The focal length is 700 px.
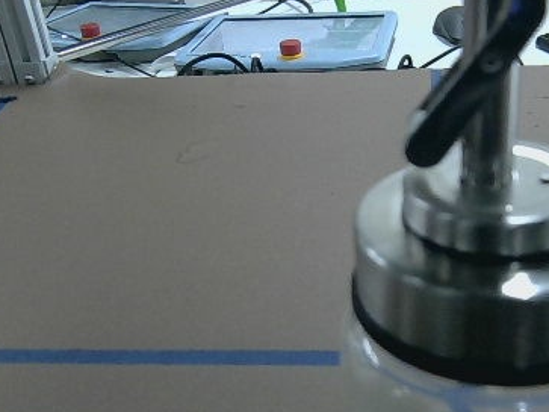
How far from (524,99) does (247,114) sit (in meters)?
0.24

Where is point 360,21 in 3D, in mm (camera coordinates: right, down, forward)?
(133, -282, 1078)

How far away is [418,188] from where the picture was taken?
0.12 m

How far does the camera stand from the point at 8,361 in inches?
14.12

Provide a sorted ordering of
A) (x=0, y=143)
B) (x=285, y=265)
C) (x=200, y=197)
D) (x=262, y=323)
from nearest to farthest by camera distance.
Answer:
(x=262, y=323) < (x=285, y=265) < (x=200, y=197) < (x=0, y=143)

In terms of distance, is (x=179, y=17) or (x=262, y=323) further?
(x=179, y=17)

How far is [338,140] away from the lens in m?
0.55

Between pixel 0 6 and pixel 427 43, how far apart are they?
600 mm

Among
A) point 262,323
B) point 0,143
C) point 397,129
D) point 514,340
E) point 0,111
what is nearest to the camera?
point 514,340

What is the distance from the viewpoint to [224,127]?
0.59 metres

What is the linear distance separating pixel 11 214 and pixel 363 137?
25.9 centimetres

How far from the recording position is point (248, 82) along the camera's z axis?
67.9 centimetres

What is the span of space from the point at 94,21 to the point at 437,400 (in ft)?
3.54

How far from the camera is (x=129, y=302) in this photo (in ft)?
1.28

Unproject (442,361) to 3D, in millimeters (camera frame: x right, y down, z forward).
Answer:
(27, 25, 108)

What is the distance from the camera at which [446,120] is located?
10.8 centimetres

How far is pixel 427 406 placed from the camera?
0.12 meters

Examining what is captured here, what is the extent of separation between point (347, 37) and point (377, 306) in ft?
3.11

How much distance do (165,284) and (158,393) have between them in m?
0.09

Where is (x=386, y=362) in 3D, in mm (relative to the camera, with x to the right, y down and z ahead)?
(20, 27, 120)

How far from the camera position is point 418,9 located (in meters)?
1.19

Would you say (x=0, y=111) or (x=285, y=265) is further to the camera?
(x=0, y=111)

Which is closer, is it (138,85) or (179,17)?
(138,85)
